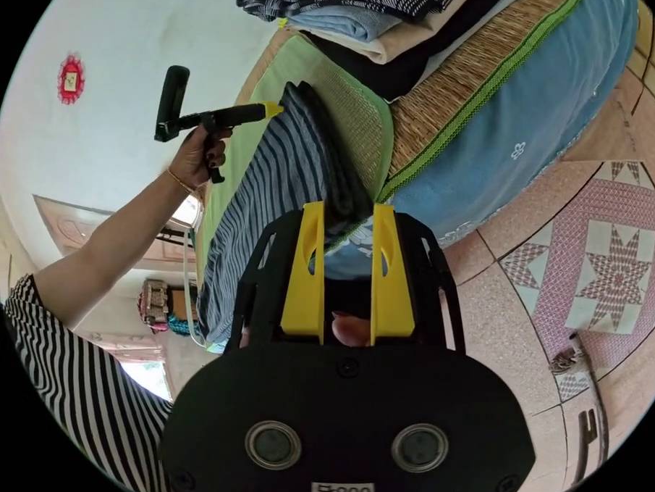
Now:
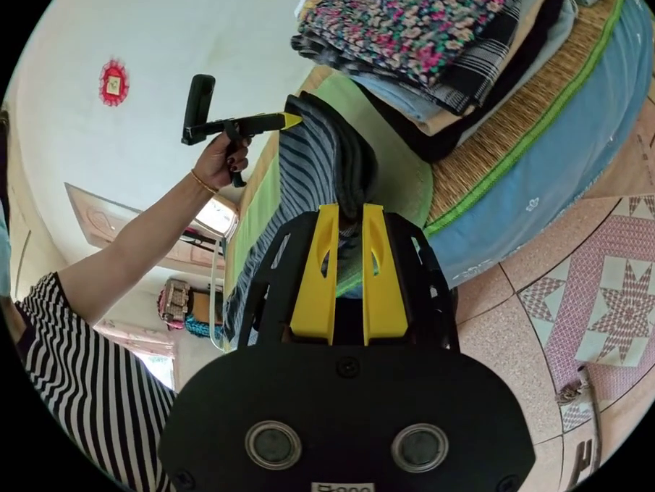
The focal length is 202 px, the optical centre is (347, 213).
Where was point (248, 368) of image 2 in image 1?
on the gripper
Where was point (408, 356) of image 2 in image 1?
on the gripper
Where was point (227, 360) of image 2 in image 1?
on the gripper
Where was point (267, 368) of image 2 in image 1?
on the gripper
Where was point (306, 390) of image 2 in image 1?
on the gripper
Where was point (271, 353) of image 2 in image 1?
on the gripper
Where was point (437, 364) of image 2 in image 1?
on the gripper
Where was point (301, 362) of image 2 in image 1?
on the gripper
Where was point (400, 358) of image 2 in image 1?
on the gripper
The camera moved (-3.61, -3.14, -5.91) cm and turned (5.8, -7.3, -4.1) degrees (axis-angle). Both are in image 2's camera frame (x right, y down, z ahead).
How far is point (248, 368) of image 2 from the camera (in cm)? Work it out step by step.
Match in image 1: it moves with the camera, so can't triangulate
Estimated depth ≈ 4.2 cm
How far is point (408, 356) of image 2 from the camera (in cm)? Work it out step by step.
Match in image 1: it moves with the camera, so can't triangulate
Estimated depth ≈ 4.7 cm
